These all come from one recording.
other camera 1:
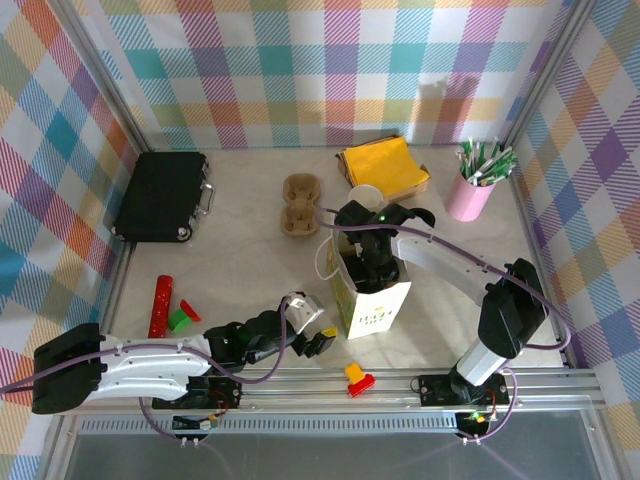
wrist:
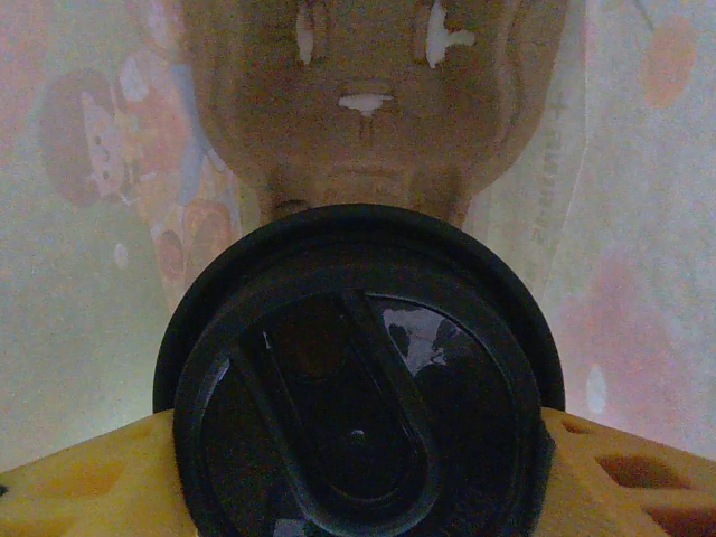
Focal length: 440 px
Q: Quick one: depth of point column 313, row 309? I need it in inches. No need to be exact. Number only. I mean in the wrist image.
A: 3
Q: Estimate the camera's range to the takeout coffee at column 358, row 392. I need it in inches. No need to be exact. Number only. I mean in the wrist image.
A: 3
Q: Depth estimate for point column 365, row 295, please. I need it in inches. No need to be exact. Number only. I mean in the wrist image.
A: 3
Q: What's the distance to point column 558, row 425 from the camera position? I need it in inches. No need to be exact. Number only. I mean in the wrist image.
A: 3
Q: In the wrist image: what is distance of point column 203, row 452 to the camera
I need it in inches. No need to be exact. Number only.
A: 3
